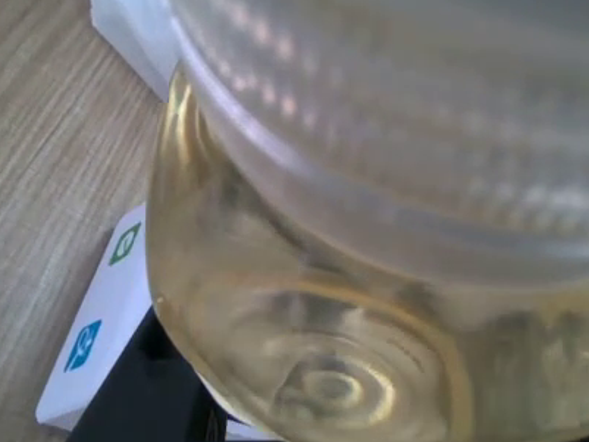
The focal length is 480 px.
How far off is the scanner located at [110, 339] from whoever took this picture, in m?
Approximately 0.151 meters
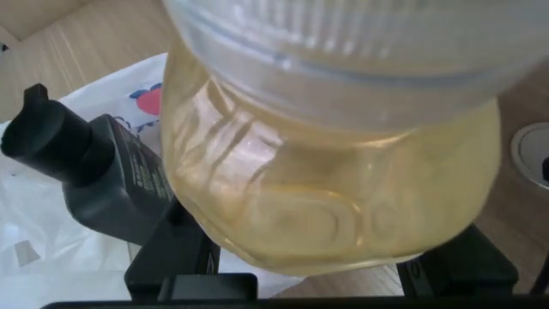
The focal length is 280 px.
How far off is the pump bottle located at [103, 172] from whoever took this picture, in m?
Approximately 0.145 meters
